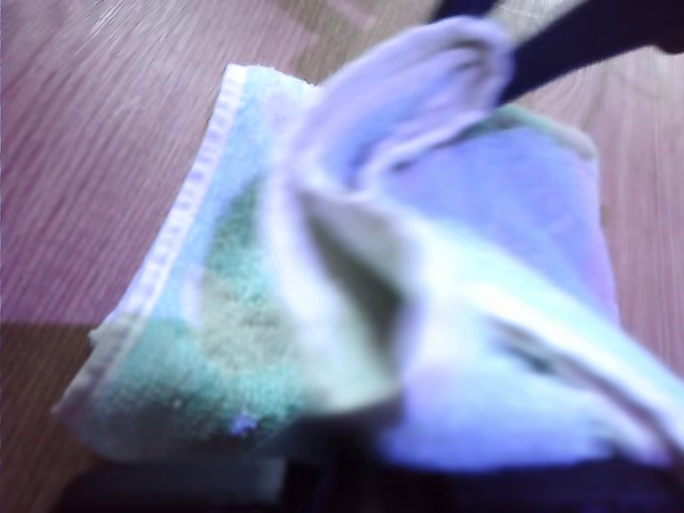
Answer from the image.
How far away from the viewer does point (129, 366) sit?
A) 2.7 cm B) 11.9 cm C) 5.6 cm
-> B) 11.9 cm
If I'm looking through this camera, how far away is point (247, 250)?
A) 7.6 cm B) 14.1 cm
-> B) 14.1 cm
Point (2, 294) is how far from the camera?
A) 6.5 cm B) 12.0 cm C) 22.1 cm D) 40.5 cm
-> B) 12.0 cm
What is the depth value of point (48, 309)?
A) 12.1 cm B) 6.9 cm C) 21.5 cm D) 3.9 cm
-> A) 12.1 cm
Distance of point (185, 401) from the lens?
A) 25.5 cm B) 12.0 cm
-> B) 12.0 cm
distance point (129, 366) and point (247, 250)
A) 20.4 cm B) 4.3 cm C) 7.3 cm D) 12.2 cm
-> B) 4.3 cm
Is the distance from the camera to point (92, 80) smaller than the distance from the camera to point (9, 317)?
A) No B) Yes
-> A) No
